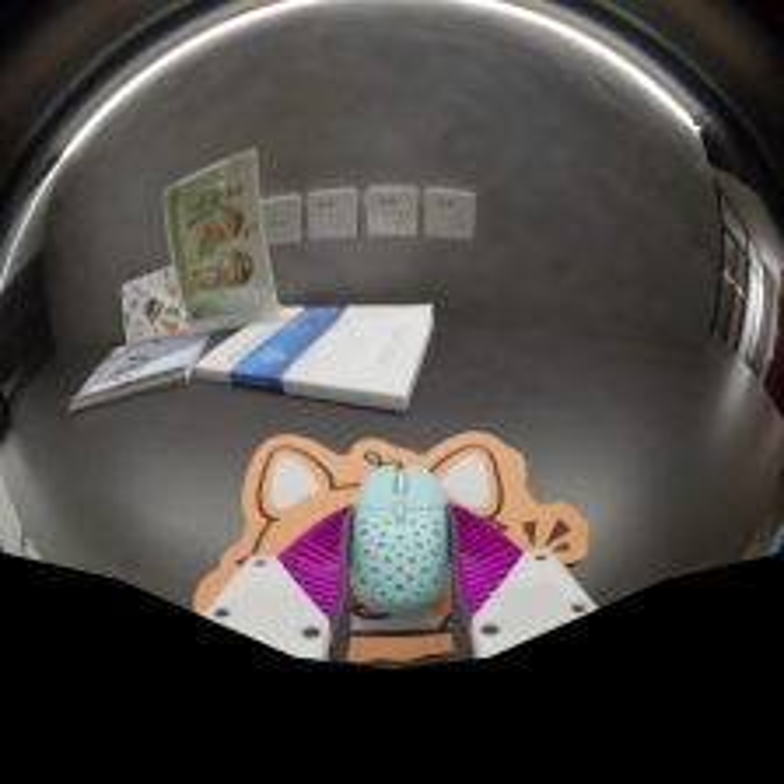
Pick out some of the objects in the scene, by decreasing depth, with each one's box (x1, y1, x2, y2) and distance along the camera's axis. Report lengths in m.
- white patterned card: [122, 266, 189, 346], 0.495 m
- white wall socket: [424, 189, 476, 242], 0.471 m
- white wall socket: [364, 186, 420, 238], 0.468 m
- white wall socket: [308, 189, 357, 242], 0.468 m
- white wall socket: [262, 196, 301, 245], 0.465 m
- white and blue book: [196, 304, 434, 413], 0.372 m
- orange cartoon mouse pad: [192, 434, 588, 662], 0.233 m

